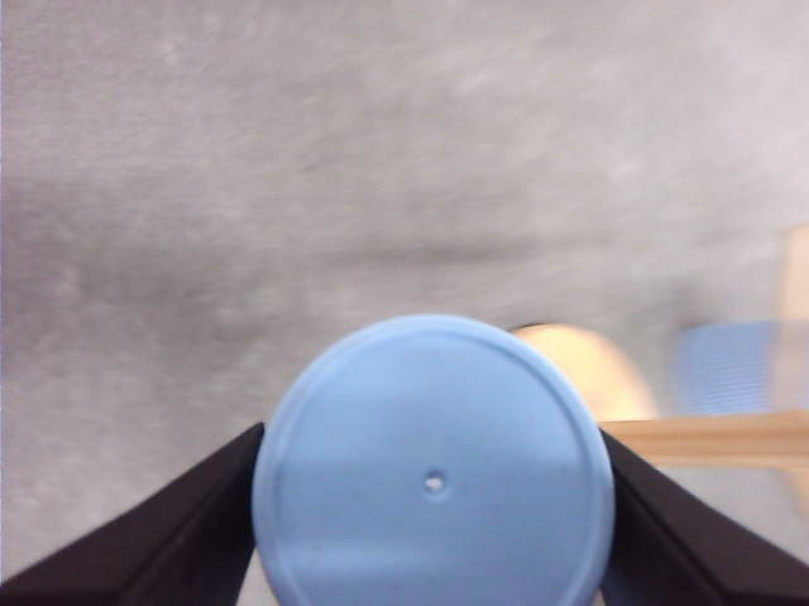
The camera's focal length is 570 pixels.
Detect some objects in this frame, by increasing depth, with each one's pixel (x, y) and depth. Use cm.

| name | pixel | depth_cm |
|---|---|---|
| wooden stick | [780, 439] | 24.6 |
| beige round object | [612, 388] | 38.1 |

